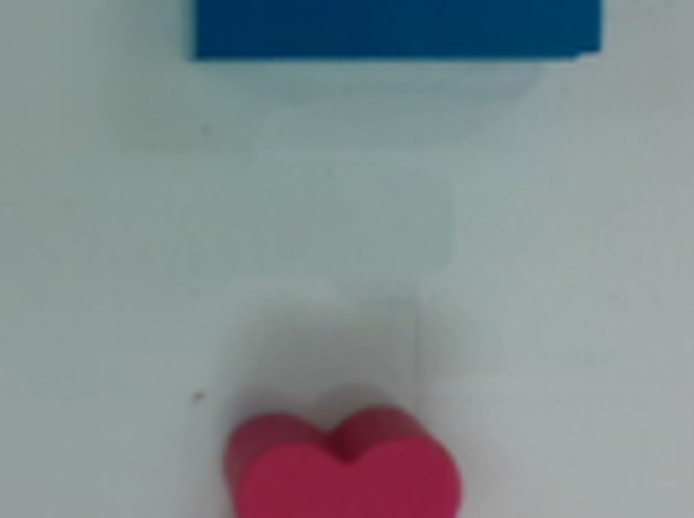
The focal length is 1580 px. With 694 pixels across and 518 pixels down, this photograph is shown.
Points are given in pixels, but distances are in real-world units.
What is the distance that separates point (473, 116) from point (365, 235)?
0.03m

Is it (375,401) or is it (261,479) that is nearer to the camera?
(261,479)

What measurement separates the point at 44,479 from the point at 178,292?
0.134 ft

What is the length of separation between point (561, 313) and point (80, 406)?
0.09 meters

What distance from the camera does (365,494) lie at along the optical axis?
0.27m

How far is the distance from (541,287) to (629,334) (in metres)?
0.02

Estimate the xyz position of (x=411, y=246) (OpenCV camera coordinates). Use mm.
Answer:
(11, -2, 286)

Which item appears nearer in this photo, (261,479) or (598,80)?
(261,479)

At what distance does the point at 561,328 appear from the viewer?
0.29 meters

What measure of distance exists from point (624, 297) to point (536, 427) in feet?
0.09

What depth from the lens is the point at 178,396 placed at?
282 millimetres

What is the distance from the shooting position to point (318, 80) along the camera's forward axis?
0.921ft

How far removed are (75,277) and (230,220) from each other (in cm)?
2.9

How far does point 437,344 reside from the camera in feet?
0.95

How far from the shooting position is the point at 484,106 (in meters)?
0.29

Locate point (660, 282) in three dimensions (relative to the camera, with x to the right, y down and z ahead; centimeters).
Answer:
(5.6, 0.4, 29.4)

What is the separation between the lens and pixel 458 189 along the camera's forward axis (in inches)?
11.29

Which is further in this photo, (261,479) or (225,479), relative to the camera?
(225,479)

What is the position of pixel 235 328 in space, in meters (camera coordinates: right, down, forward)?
(-0.020, 0.013, 0.283)

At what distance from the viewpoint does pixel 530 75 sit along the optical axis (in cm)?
28.7

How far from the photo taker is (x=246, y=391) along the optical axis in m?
0.28
